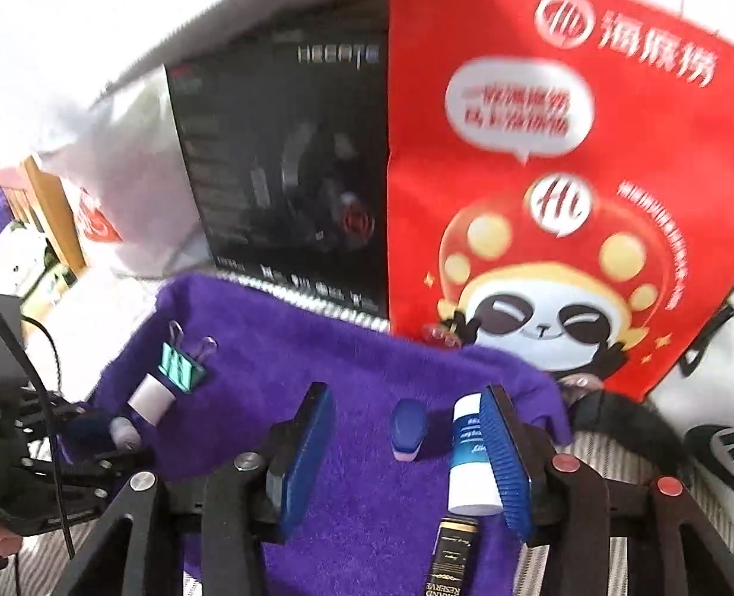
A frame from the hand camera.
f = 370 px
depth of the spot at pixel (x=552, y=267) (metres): 0.192
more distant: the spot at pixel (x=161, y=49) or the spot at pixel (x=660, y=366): spot at pixel (x=660, y=366)
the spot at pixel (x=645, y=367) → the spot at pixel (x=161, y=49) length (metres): 0.376
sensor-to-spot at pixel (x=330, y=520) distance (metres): 0.200
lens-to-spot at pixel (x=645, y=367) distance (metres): 0.207
